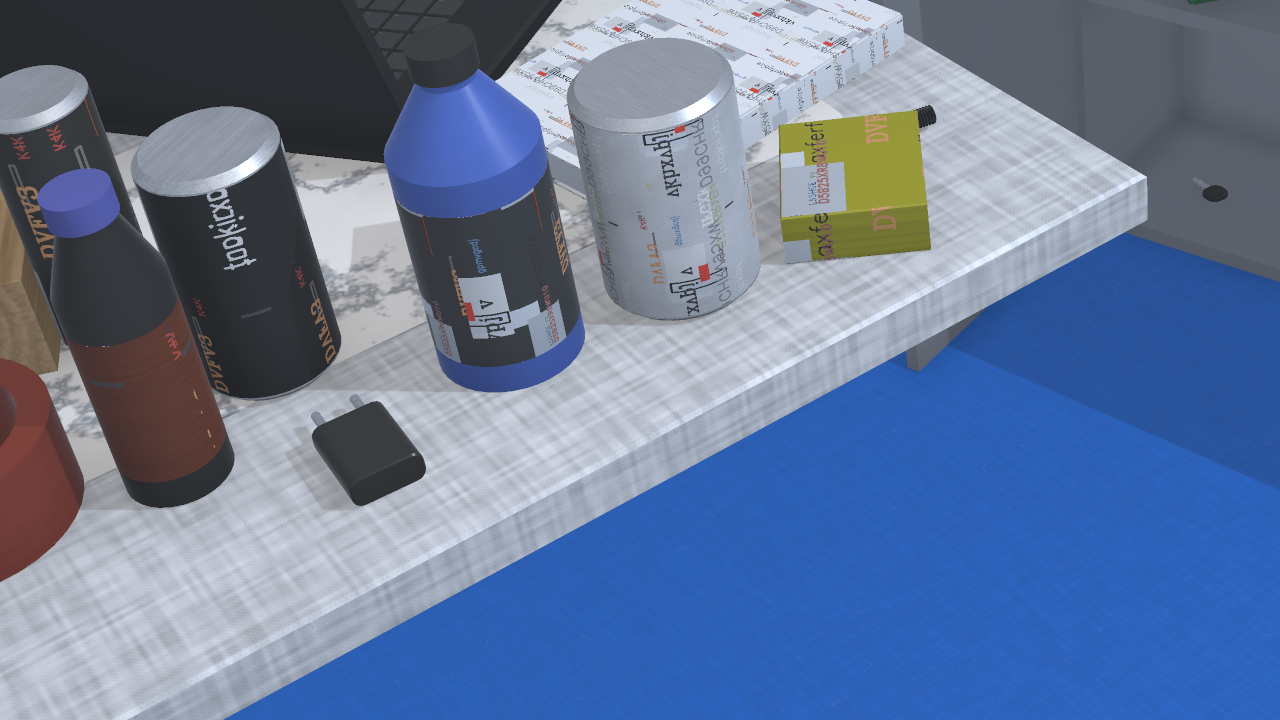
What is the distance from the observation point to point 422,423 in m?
0.98

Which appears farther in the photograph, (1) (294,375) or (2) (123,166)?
(2) (123,166)

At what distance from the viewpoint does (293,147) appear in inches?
46.10

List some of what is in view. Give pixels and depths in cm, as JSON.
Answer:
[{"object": "plug", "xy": [367, 451], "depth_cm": 95.1}]

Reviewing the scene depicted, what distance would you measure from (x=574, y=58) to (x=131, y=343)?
34.7 cm

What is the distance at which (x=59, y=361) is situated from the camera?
3.485ft

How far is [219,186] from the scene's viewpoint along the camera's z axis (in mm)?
938

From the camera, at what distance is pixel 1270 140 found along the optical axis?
246.4cm

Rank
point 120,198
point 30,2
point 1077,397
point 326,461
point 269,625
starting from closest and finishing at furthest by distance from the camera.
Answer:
point 269,625, point 326,461, point 120,198, point 30,2, point 1077,397

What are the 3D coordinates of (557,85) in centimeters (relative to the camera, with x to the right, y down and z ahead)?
(-4.3, -14.2, 115.1)

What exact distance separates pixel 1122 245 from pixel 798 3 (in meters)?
1.28

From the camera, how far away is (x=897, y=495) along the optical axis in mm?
2136

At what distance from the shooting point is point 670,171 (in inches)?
37.75

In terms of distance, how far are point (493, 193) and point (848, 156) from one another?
0.660 feet

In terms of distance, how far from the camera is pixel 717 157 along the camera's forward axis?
96.7 centimetres

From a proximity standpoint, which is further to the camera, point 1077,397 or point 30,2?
point 1077,397

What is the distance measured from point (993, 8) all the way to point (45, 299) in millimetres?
1300

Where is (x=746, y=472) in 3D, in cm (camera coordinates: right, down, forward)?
(10.5, 11.1, 219.5)
